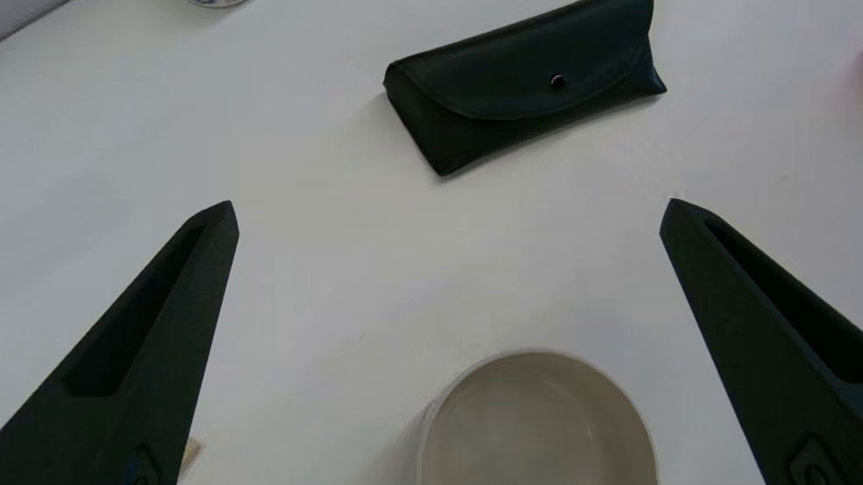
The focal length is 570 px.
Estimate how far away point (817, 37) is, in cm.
39.4
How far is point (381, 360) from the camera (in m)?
0.318
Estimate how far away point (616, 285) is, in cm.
33.8
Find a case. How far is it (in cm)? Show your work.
Location: (524, 77)
Endpoints: (404, 124), (649, 42)
Size in pixels = √((649 - 404)² + (124 - 42)²) = 258 px
Physical size ≈ 16.0 cm
Depth = focal length × physical size / size in pixels = 570 × 16.0 / 258 = 35.3 cm
